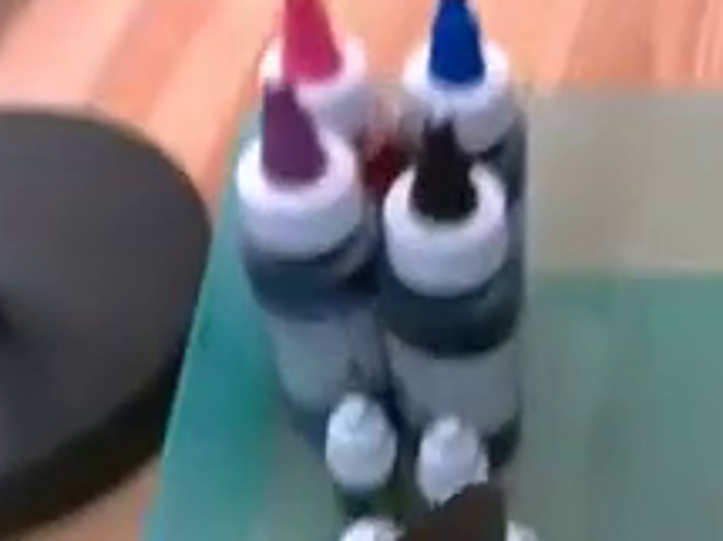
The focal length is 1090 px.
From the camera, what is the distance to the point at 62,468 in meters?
0.306

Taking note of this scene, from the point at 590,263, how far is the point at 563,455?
7.3 centimetres

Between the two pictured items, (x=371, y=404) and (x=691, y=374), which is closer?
(x=371, y=404)

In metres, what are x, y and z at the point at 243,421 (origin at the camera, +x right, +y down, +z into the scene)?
(-0.033, 0.045, 0.326)

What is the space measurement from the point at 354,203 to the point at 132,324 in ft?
0.330

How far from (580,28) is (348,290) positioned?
0.709ft

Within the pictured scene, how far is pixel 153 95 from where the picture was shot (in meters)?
0.437

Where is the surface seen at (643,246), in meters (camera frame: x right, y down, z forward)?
(0.094, -0.008, 0.356)

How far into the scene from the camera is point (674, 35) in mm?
428

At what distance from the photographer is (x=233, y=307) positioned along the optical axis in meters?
0.312

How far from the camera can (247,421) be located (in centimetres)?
32.6

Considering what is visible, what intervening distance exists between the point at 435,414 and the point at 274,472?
0.199 ft

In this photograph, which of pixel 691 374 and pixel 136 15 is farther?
pixel 136 15

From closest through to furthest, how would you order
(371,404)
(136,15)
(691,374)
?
(371,404), (691,374), (136,15)

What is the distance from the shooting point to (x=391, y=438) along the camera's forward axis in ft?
0.935

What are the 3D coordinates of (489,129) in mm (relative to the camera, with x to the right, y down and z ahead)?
(32, -35, 271)

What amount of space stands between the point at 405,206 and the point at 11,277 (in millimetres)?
148

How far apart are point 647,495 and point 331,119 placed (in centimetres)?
13.4

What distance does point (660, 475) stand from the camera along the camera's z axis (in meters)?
0.300

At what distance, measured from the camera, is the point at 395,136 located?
28.2cm

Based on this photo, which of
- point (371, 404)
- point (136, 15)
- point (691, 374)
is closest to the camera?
point (371, 404)

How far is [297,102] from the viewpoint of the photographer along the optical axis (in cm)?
24.6
